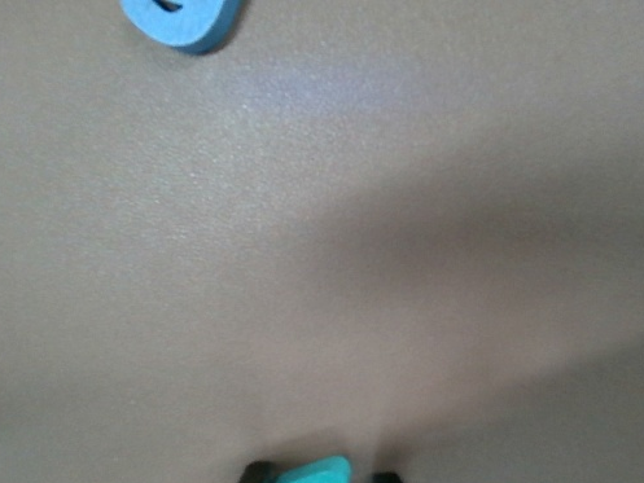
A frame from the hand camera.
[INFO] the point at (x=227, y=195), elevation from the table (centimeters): 0.0
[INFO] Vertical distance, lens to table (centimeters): 13.5
